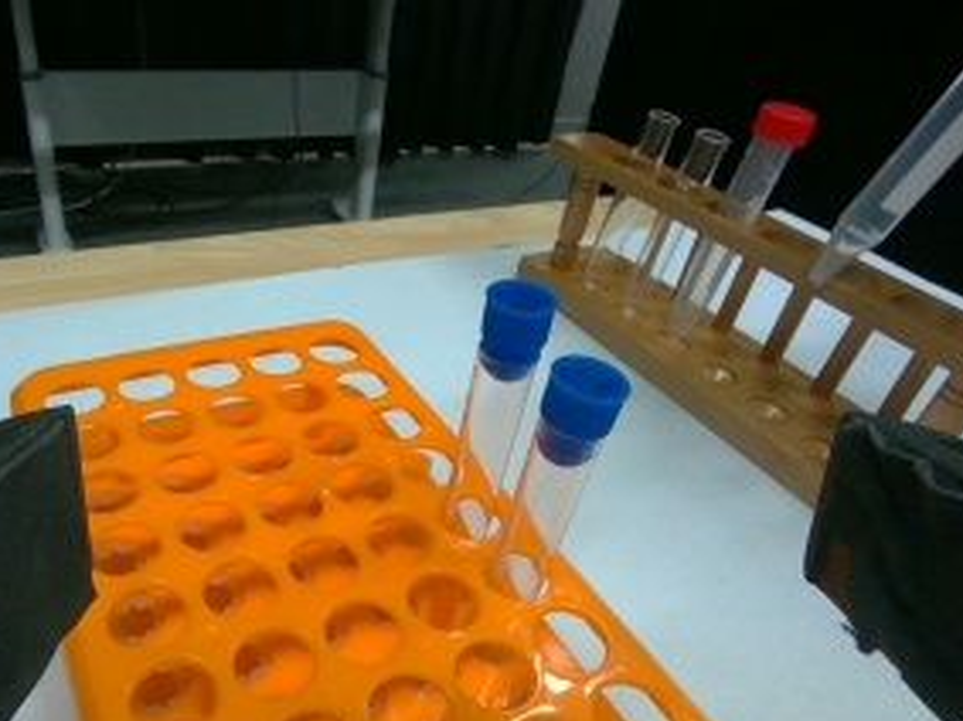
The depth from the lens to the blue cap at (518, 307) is 16.4 centimeters.
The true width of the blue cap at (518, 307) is 1.4 centimeters.
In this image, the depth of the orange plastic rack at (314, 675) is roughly 16.4 centimeters.
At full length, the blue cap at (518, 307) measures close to 2.4 centimeters.
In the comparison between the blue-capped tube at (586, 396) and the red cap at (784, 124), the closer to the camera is the blue-capped tube.
